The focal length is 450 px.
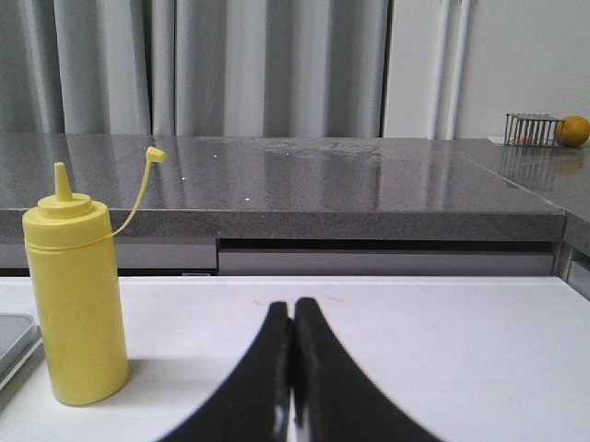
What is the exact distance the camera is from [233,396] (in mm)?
72

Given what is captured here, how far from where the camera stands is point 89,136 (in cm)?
111.8

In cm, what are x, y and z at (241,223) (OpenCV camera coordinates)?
(-6.6, 1.7, 59.0)

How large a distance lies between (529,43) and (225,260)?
965mm

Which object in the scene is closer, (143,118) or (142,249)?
(142,249)

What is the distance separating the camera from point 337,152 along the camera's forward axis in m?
0.985

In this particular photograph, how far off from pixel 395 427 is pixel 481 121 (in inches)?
48.93

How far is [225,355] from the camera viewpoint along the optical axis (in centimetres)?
44.8

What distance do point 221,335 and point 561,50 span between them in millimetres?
1112

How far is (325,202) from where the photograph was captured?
0.625 m

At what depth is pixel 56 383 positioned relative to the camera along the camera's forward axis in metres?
0.350

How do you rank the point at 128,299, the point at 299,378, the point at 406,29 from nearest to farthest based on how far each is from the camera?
the point at 299,378
the point at 128,299
the point at 406,29

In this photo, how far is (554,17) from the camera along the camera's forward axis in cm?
110.2

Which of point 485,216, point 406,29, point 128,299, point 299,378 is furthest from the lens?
point 406,29

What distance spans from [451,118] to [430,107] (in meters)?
0.059

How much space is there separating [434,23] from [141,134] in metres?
0.773

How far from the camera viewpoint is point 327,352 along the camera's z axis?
0.086 m

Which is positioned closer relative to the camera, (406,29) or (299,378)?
(299,378)

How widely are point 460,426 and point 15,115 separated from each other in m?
1.257

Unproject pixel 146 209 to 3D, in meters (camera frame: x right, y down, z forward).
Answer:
(-0.187, -0.001, 0.584)

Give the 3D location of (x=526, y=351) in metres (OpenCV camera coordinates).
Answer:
(0.236, 0.142, 0.460)

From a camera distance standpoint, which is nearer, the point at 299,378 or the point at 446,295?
the point at 299,378

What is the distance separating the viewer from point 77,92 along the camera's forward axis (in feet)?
3.741
